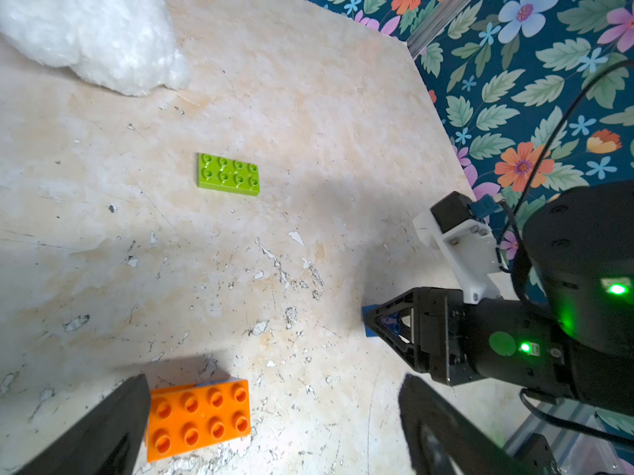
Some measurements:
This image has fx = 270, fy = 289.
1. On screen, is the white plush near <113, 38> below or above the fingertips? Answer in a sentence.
In the image, the white plush near <113, 38> is above the fingertips.
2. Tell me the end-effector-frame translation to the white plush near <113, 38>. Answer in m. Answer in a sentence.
The TCP reaches the white plush near <113, 38> after a tool-frame translation of 0.117 m to the left, 0.123 m up and 0.167 m forward.
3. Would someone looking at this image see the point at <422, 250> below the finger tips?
No.
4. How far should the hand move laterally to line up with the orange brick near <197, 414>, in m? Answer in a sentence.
The sideways correction needed to align the end effector with the orange brick near <197, 414> is 0.051 m to the left.
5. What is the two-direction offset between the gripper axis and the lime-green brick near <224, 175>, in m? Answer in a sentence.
Aligning the claw with the lime-green brick near <224, 175> in the end effector's frame takes 0.054 m to the left and 0.021 m up.
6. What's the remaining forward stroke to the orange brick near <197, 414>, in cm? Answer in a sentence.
The approach depth from the fingertips to the orange brick near <197, 414> is about 4.1 cm.
